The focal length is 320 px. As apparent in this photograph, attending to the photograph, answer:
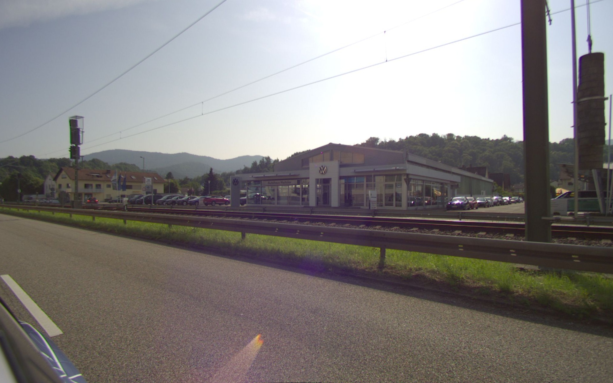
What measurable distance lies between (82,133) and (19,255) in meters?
20.7

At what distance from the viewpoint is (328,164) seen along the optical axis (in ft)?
105

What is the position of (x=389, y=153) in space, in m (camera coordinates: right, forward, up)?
(8.12, 29.65, 3.39)

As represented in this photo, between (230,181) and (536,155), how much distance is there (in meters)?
35.8

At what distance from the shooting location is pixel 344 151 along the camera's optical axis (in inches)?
1286

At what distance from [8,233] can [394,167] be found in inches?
1009

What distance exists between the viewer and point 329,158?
3377cm

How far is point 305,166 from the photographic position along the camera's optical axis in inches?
1550

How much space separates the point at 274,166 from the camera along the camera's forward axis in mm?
38504

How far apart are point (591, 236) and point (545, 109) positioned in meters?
3.59

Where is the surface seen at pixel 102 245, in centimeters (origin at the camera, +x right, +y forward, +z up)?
(-597, 952, -160)

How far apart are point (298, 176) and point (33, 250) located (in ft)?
89.4

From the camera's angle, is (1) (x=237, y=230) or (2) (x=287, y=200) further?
(2) (x=287, y=200)

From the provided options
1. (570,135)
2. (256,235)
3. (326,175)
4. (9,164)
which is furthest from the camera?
(9,164)

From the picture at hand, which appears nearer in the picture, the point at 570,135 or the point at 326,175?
the point at 570,135

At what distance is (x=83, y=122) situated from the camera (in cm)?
2503

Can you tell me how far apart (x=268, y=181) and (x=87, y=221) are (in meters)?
24.0

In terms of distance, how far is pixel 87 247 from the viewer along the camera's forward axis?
918 centimetres

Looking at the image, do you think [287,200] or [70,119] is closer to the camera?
[70,119]

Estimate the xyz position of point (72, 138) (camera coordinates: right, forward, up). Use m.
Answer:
(-18.18, 25.30, 3.98)

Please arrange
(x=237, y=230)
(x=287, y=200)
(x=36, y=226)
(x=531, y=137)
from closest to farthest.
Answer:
1. (x=531, y=137)
2. (x=237, y=230)
3. (x=36, y=226)
4. (x=287, y=200)

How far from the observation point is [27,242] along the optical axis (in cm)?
1052

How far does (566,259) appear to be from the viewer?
389cm
